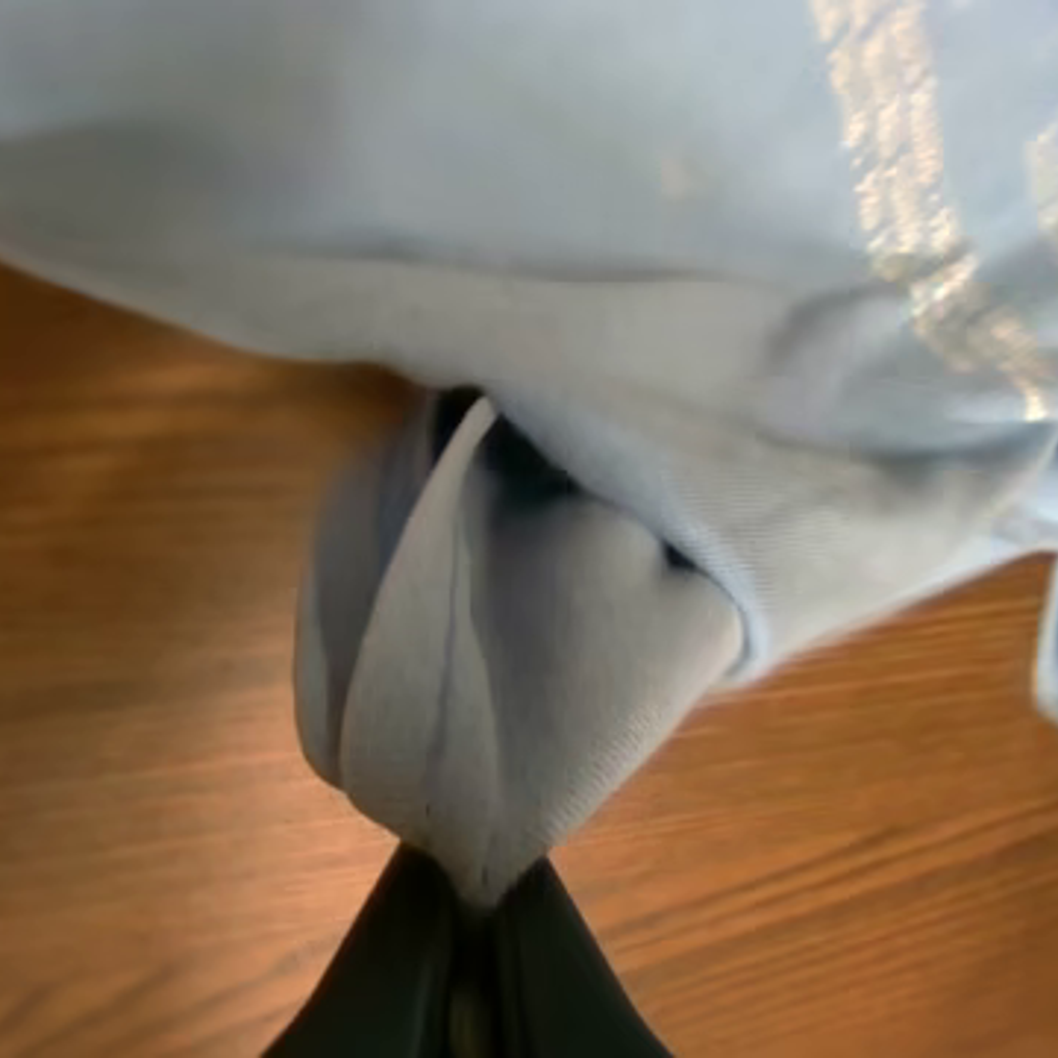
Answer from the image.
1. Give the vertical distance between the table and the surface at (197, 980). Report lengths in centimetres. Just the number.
0.0
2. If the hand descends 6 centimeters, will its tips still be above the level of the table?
yes
